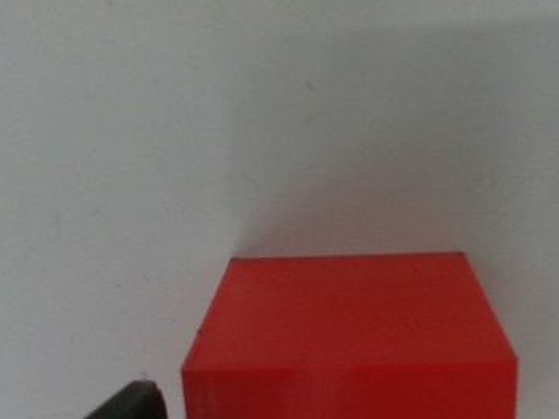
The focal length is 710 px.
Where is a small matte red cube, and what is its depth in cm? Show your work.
Location: (352, 364)
Endpoints: (184, 393), (514, 393)
Size in the image = 514 - 184 = 330 px
True size ≈ 5.0 cm
Distance from the camera = focal length * true size / size in the image = 710 * 5.0 / 330 = 10.8 cm
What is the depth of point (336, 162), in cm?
14.3
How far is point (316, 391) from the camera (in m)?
0.104
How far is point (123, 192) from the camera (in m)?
0.146
